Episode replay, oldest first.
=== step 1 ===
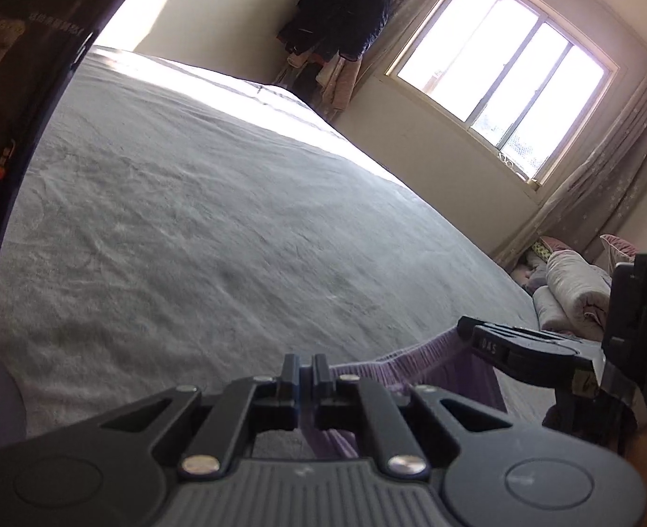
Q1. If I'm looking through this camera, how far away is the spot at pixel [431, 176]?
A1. 2.38 m

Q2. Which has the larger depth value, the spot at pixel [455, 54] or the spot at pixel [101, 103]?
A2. the spot at pixel [455, 54]

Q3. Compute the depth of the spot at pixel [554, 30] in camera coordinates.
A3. 1.82 m

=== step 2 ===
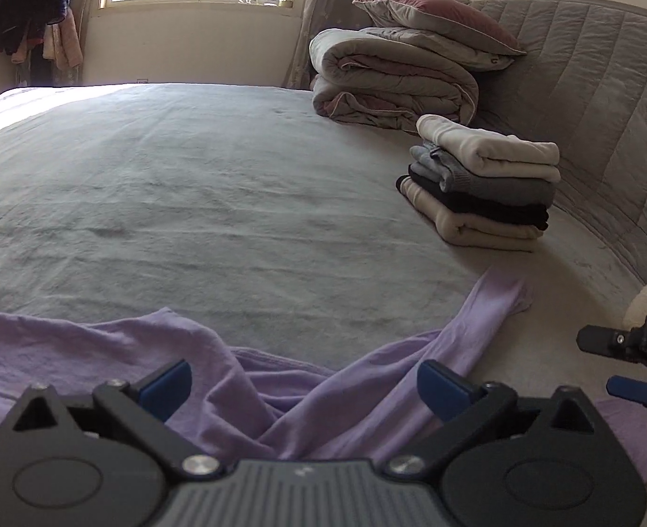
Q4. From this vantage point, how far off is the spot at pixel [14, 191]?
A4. 0.36 m

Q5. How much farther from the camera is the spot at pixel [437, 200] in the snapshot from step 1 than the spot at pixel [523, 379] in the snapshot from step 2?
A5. 2.14 m

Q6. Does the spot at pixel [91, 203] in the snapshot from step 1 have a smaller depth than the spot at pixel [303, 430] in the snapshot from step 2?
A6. nope

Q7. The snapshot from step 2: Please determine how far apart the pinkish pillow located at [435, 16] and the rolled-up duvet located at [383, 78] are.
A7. 0.26 m

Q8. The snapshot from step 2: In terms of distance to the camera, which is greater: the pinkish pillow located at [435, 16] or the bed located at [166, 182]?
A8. the pinkish pillow

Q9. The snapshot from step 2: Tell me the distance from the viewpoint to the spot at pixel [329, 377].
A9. 0.22 m

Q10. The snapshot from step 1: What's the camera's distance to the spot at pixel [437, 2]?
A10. 1.99 m

